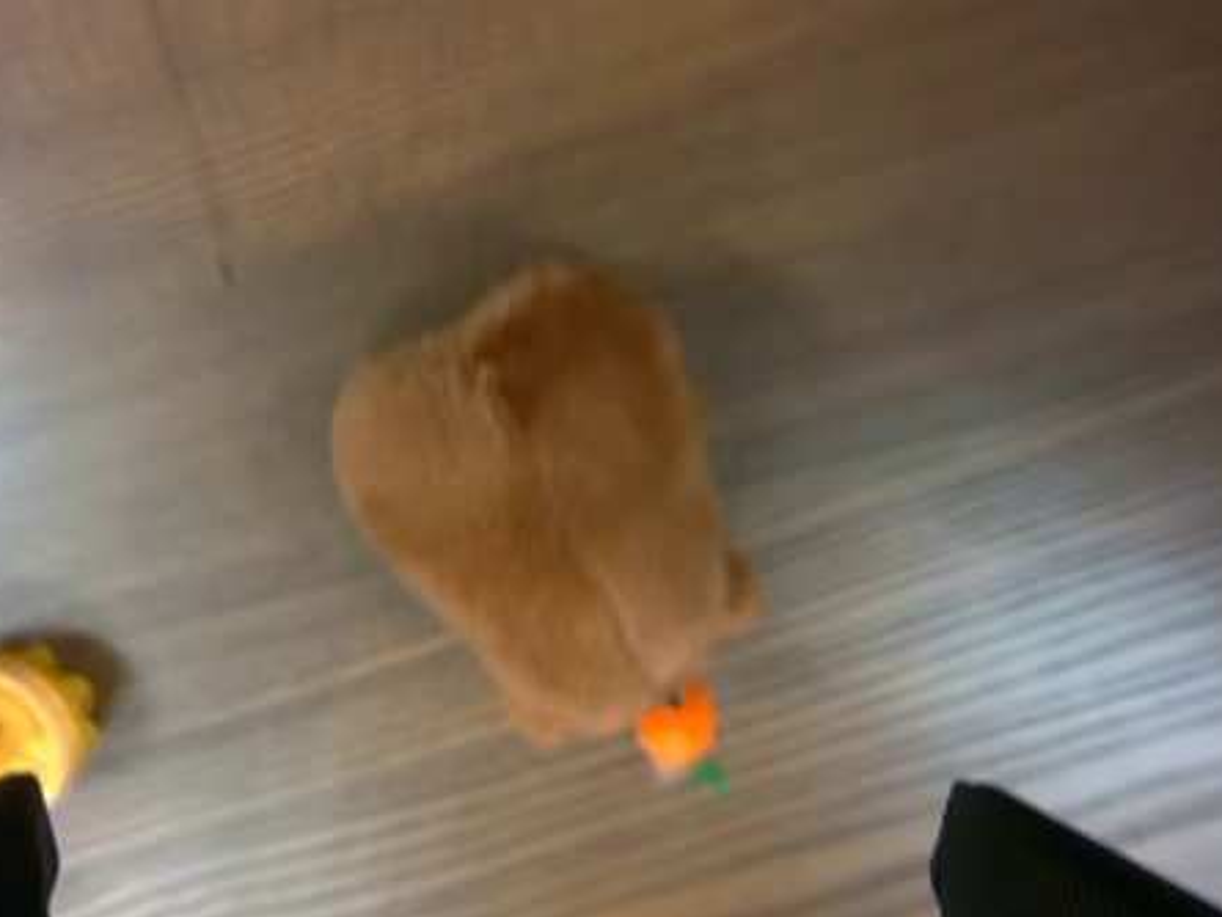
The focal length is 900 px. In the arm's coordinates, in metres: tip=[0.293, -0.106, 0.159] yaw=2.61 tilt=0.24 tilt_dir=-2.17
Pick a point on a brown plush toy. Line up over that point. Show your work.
Brown plush toy: at (518, 436)
Where the gripper would land: (496, 574)
Gap right in the image ≈ 0.004 m
Gap up in the image ≈ 0.028 m
Image right, in the arm's axes = (cos(yaw), sin(yaw)) = (cos(2.61), sin(2.61)) = (-0.862, 0.507)
Image up, in the arm's axes = (-sin(yaw), cos(yaw)) = (-0.507, -0.862)
Move = gap right × image right + gap up × image up = 0.004 × (-0.862, 0.507) + 0.028 × (-0.507, -0.862) = (-0.018, -0.022) m
New position = tip + move = (0.293, -0.106) + (-0.018, -0.022) = (0.275, -0.128) m
Length of the move = √((-0.018)² + (-0.022)²) = 0.028 m
Lined up before the move (within 0.02 m)? 0.028 ≥ 0.02, so no
